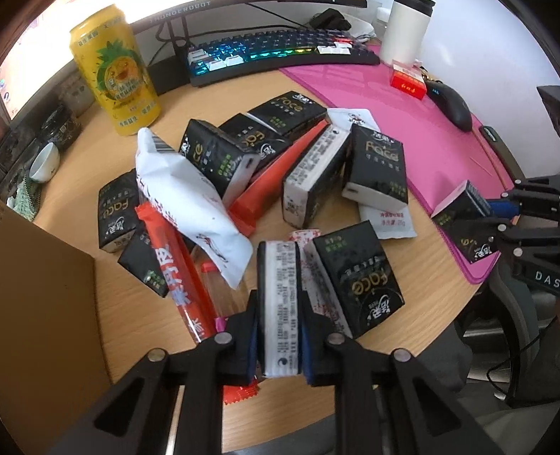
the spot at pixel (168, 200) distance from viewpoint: 10 centimetres
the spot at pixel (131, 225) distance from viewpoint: 13 centimetres
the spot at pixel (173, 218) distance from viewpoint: 10 centimetres
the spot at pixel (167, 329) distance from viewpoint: 12 centimetres
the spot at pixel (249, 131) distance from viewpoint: 16 centimetres
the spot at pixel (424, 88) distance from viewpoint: 21 centimetres
